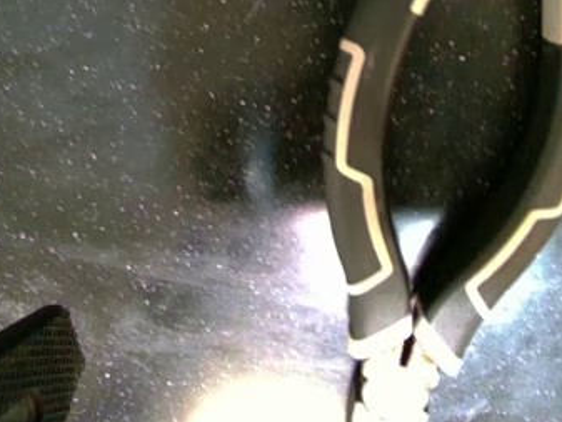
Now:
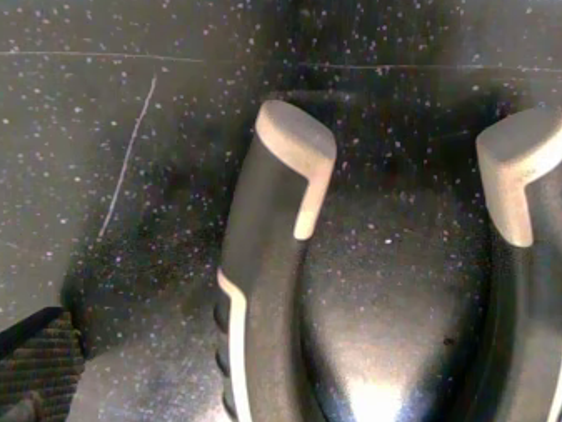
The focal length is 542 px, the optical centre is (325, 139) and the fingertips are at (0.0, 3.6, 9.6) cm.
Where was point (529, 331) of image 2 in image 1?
out of view
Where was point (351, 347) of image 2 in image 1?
[417, 146]
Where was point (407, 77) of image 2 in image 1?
out of view
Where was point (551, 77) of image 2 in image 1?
out of view
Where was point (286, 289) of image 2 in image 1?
[395, 53]
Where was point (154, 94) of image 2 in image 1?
out of view
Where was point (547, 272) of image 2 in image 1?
out of view
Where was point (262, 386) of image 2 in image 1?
[361, 133]
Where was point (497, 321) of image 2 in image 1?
[538, 118]
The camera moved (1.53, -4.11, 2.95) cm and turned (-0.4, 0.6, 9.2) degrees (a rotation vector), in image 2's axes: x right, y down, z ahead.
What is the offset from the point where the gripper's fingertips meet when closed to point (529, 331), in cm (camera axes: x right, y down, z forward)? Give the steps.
In image 1: out of view, so can't triangulate
Depth ≈ 8.0 cm
Right of the camera = (x − centre x) × depth ÷ focal length = (529 − 325) × 8.0 ÷ 542 = 3.0 cm
Down from the camera = (y − centre y) × depth ÷ focal length = (331 − 139) × 8.0 ÷ 542 = 2.8 cm
From the fingertips = (right, down, depth) − fingertips = (3.0, 2.8, 8.0) − (0.0, 3.6, 9.6) = (3.0, -0.8, -1.6) cm
Between the fingers? maybe
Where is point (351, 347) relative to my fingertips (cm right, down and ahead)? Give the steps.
In image 1: (417, 146)
Lens distortion: small
Corrected for the turn = (417, 146) rotated by (0.4, -0.6, -9.2) degrees = (411, 128)
Shift in y = 128 − 347 = -219 px
Pixels from centre = 128 − 139 = -11 px
Depth = (focal length × move down − pixels from centre × move ahead) ÷ shift = (542 × (-4.11) − (-11) × 2.95) ÷ (-219) = (-2227.62 − (-32.45)) ÷ (-219) = -2195.17 ÷ (-219) = 10.0 cm
Right of the camera = (x − centre x) × depth ÷ focal length = (351 − 325) × 10.0 ÷ 542 = 0.5 cm
Down from the camera = (y − centre y) × depth ÷ focal length = (347 − 139) × 10.0 ÷ 542 = 3.8 cm
From the fingertips = (right, down, depth) − fingertips = (0.5, 3.8, 10.0) − (0.0, 3.6, 9.6) = (0.5, 0.2, 0.4) cm
Between the fingers? yes
